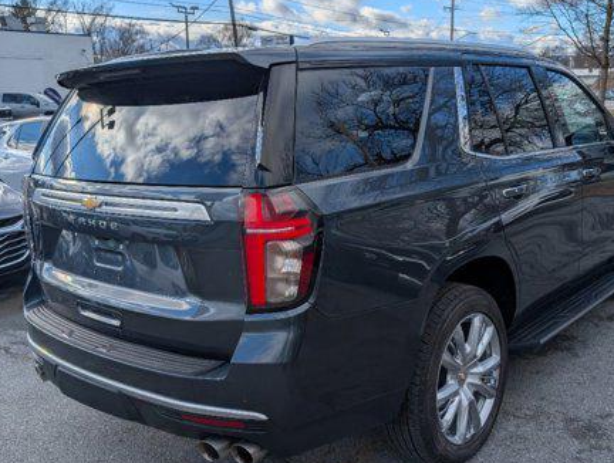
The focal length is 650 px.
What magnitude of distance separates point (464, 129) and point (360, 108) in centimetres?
70

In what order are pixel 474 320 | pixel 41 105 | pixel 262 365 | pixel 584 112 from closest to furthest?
pixel 262 365, pixel 474 320, pixel 584 112, pixel 41 105

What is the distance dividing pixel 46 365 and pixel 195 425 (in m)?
0.97

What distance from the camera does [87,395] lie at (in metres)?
2.77

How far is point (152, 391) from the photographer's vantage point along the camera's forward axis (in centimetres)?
250

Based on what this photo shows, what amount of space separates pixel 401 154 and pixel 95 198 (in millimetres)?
1277

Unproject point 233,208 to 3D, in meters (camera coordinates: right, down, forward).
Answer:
(-0.25, -0.08, 2.30)

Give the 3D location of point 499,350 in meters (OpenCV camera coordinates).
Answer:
(0.97, 0.60, 3.24)

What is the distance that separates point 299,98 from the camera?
243cm

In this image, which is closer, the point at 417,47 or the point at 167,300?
the point at 167,300

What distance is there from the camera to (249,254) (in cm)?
229

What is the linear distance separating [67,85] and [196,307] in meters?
1.43

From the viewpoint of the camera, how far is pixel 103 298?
274 cm

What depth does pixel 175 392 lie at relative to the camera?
7.97ft

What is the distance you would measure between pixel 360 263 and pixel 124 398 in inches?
41.8

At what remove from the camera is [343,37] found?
2.85 m

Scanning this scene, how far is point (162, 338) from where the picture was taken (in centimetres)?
256

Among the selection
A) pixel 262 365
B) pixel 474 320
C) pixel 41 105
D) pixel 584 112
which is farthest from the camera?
pixel 41 105

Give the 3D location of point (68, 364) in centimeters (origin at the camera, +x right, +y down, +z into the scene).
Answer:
(-101, 57, 284)

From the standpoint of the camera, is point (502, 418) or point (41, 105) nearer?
point (502, 418)

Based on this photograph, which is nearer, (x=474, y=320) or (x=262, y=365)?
(x=262, y=365)

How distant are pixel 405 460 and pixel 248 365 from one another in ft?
3.61

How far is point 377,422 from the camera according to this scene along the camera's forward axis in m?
2.63
